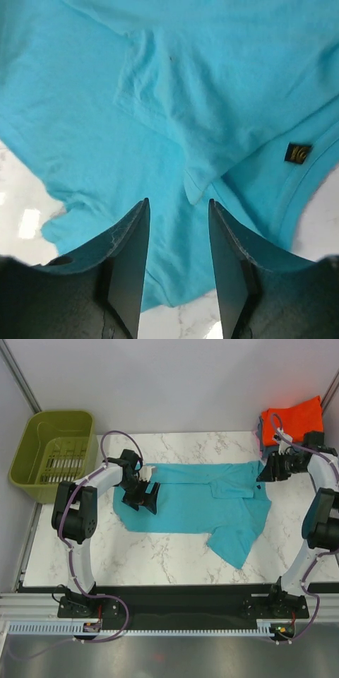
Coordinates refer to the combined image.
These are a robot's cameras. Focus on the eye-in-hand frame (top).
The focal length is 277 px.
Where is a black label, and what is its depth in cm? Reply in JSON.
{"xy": [298, 152], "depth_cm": 21.8}
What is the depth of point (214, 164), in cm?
22.6
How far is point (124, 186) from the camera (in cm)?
31.4
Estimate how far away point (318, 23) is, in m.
0.204
